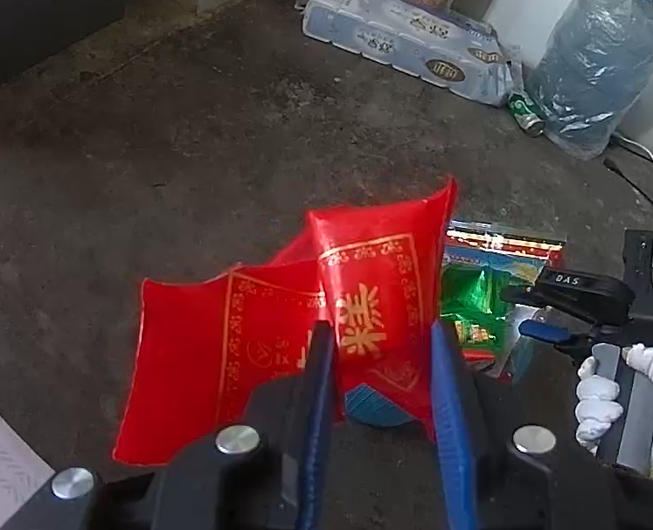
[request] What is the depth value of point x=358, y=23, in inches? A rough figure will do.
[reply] 44
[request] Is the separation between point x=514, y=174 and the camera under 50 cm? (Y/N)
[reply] N
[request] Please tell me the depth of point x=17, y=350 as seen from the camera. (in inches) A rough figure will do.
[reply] 25
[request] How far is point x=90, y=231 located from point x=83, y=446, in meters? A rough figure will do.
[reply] 0.33
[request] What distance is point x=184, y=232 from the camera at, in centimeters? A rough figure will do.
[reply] 81
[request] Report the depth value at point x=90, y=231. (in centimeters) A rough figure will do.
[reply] 77
